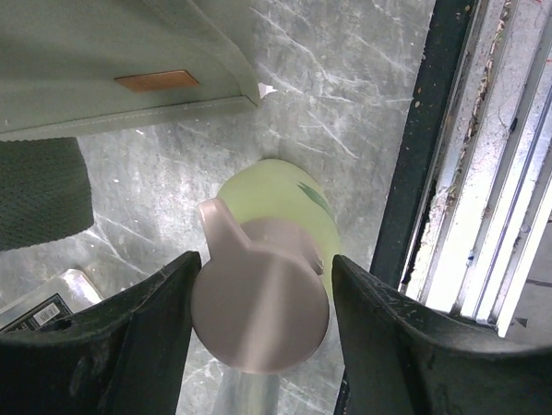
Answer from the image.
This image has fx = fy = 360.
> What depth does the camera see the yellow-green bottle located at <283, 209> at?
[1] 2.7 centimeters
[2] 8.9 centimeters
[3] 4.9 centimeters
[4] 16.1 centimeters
4
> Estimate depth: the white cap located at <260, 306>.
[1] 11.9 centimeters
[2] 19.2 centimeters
1
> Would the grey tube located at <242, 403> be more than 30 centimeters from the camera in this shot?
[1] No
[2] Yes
1
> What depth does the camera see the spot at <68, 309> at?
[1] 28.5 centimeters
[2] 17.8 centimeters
1
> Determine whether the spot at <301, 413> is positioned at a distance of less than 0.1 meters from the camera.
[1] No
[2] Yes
1
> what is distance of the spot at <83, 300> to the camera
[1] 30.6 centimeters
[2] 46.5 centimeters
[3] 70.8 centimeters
1
